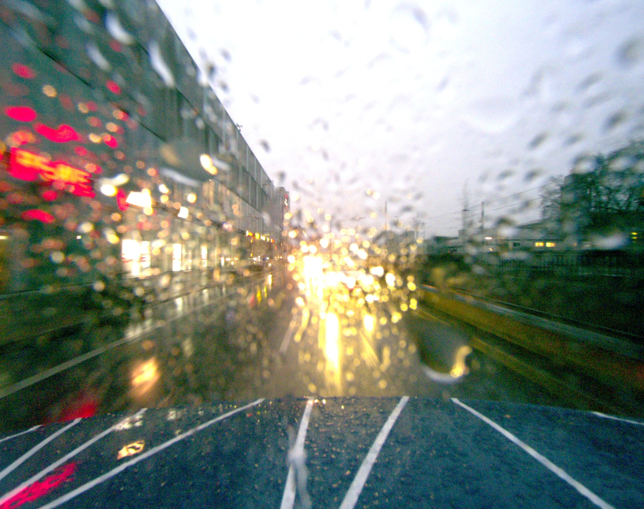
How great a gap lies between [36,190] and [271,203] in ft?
164

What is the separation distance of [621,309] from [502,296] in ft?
17.1

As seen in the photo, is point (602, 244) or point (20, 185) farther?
point (602, 244)

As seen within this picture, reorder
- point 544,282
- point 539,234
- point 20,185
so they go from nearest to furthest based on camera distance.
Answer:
point 20,185 < point 544,282 < point 539,234

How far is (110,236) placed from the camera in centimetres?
883

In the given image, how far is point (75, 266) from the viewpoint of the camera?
11.5 meters

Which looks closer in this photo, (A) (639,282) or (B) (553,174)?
(A) (639,282)

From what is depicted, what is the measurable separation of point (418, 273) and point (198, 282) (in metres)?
13.3

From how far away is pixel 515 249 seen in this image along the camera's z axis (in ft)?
221

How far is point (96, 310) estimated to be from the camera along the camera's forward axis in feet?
27.4

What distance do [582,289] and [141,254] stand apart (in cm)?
2012

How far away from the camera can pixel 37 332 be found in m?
6.02

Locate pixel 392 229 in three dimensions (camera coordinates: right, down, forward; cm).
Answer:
(978, -347, 3944)

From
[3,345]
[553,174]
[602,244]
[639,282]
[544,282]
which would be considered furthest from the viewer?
[602,244]

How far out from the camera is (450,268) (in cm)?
662

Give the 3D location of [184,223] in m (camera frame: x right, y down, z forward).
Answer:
(-10.56, -2.38, 20.97)

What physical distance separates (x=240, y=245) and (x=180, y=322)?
1166 inches

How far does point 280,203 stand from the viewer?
234 feet

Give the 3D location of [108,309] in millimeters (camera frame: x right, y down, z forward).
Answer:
(-6564, 1690, 8307)

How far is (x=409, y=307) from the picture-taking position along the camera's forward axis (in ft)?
25.7

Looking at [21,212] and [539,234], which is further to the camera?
[539,234]

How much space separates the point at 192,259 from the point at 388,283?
17120 millimetres

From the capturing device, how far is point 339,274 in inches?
429
